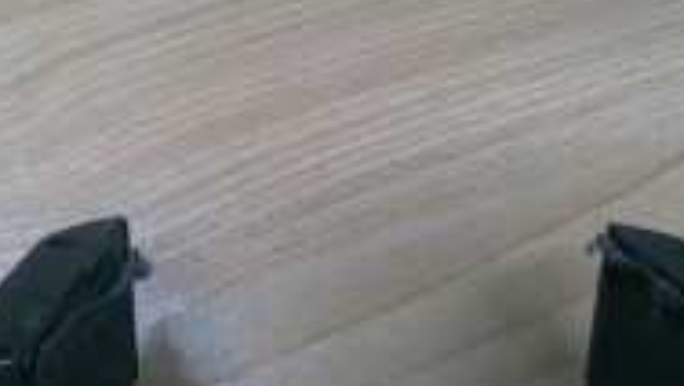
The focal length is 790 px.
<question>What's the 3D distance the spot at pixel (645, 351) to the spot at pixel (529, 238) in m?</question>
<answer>About 0.040 m apart.</answer>
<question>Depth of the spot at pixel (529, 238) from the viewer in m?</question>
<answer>Close to 0.120 m.</answer>
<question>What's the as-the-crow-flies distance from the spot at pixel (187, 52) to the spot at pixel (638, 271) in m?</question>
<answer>0.084 m or so.</answer>
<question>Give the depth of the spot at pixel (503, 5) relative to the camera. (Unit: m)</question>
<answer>Maybe 0.146 m.</answer>
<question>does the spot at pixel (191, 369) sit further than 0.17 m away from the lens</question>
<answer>No</answer>
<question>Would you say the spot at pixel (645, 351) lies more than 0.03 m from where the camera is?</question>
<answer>Yes</answer>
